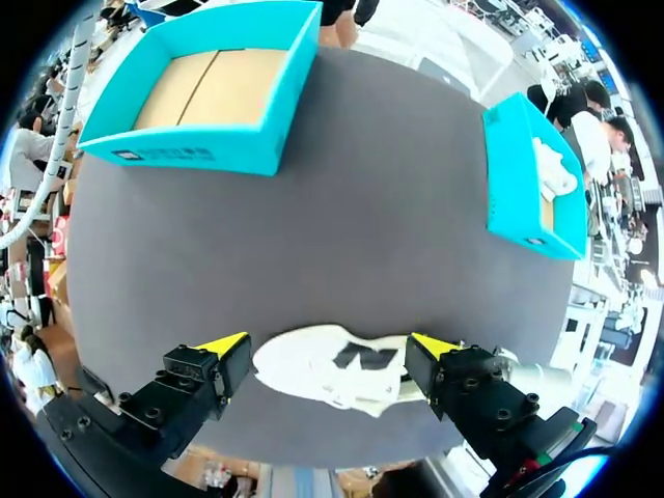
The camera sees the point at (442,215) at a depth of 35cm.
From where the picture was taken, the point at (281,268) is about 32cm away.
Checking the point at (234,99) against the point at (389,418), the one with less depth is the point at (234,99).
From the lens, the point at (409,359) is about 11cm away.
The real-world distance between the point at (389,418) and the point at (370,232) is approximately 39cm.
